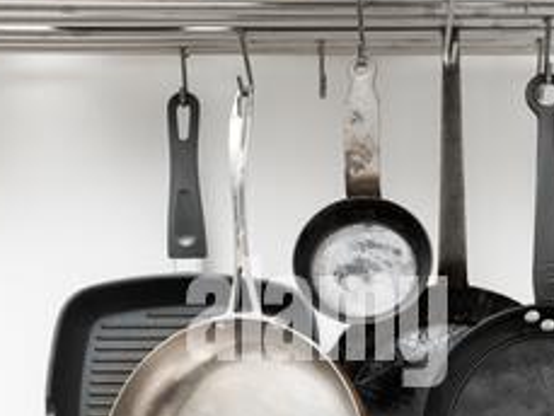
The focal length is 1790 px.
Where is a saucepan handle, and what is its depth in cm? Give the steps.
Pixel: (550, 194)
Edge pixels: (545, 76), (552, 303)
Size in the image = √((552 - 545)² + (303 - 76)²) = 227 px
Real size ≈ 21.3 cm
Distance from the camera = focal length × real size / size in the image = 1790 × 21.3 / 227 = 168.0 cm
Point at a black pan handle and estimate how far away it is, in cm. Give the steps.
Pixel: (453, 177)
Edge pixels: (453, 35), (453, 289)
Size in the image = 289 - 35 = 254 px
Real size ≈ 24.2 cm
Distance from the camera = focal length × real size / size in the image = 1790 × 24.2 / 254 = 170.5 cm
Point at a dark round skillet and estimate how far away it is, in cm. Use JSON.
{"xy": [422, 368], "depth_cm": 177.2}
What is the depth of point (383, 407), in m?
1.77
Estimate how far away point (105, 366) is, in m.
1.80
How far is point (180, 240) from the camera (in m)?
1.78
